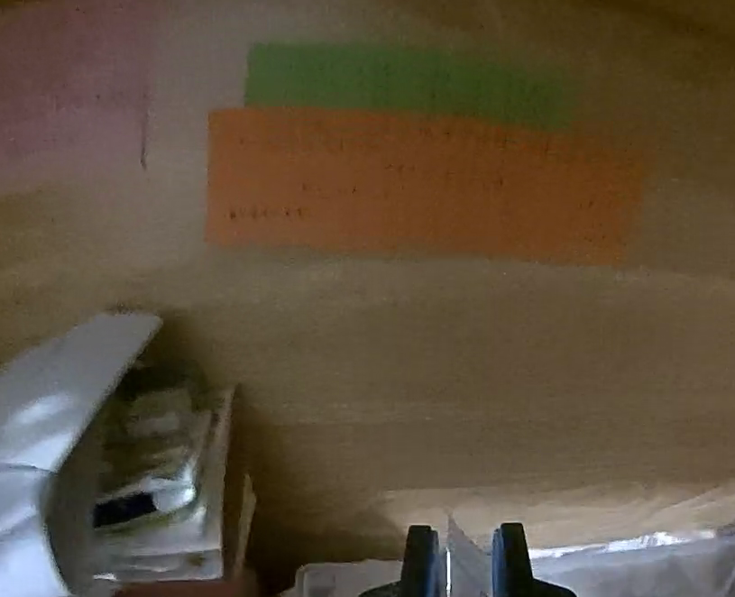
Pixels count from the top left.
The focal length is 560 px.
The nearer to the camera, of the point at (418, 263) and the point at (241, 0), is the point at (241, 0).
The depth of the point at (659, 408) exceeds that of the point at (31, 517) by 17.1 centimetres.
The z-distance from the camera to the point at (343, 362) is 26.6 centimetres.
